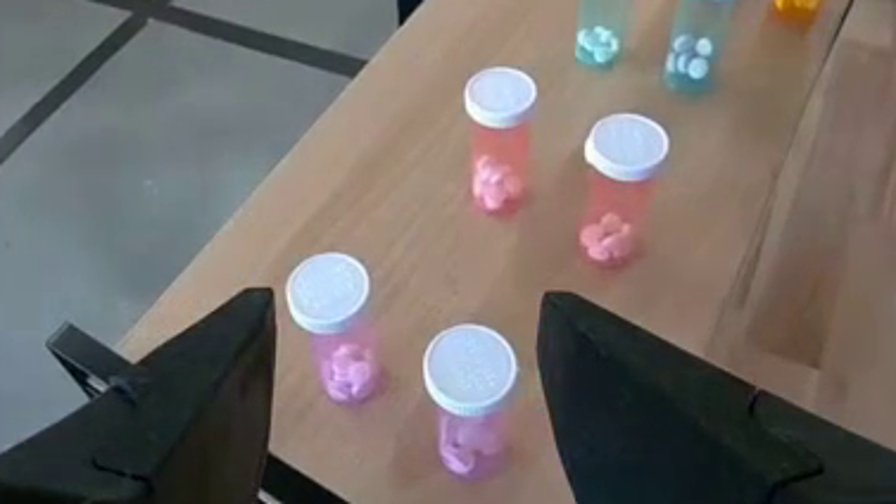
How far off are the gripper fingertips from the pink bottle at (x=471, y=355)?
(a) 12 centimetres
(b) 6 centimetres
(a)

